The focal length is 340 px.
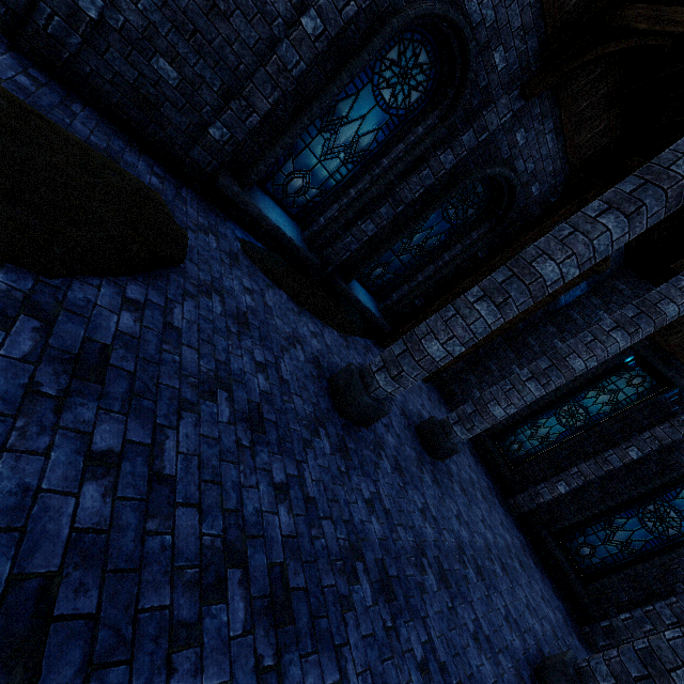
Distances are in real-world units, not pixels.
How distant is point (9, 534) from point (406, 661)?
3216 millimetres

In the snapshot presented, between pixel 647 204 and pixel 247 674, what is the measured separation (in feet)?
18.0

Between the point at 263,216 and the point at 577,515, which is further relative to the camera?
the point at 577,515

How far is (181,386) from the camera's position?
2.90 meters

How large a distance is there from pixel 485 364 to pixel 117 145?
1164cm

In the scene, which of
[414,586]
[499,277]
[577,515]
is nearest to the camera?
[414,586]

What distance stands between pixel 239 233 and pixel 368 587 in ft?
18.5

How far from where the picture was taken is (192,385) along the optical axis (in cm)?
301

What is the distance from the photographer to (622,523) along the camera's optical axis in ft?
28.7

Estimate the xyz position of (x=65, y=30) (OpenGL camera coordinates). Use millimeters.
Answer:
(-3301, 3722, -4086)

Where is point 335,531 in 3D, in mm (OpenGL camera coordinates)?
(-68, -1844, -3324)

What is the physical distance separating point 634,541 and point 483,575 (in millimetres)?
5896

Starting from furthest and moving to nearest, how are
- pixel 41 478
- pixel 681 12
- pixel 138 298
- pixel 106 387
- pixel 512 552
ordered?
pixel 512 552 → pixel 681 12 → pixel 138 298 → pixel 106 387 → pixel 41 478

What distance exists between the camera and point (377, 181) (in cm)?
639

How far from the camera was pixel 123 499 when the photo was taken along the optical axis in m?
2.01

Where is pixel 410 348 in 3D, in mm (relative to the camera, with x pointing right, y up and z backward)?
(951, -96, -4719)

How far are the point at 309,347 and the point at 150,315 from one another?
9.05 feet

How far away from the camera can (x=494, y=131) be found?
6531mm

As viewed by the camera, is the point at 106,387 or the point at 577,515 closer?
the point at 106,387

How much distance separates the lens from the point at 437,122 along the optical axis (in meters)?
6.03

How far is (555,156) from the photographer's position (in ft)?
23.9

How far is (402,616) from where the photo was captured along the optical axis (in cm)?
335

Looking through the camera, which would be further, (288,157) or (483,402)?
(483,402)
